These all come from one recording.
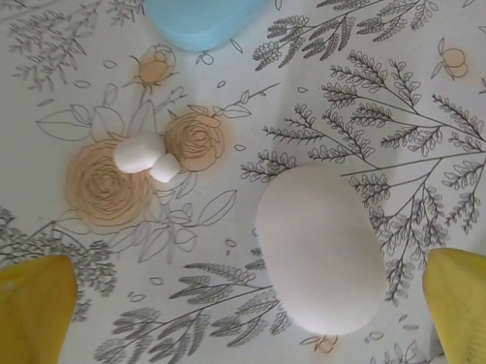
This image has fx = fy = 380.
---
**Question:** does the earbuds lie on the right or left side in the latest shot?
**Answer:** left

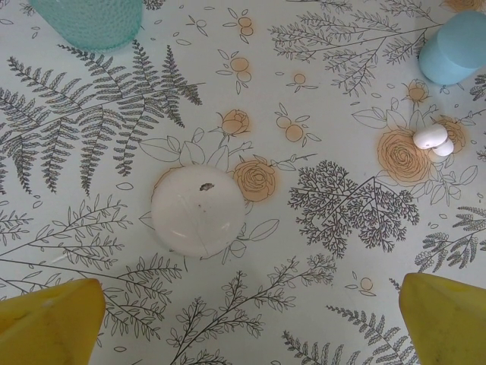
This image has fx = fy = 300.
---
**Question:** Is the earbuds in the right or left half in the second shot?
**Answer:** right

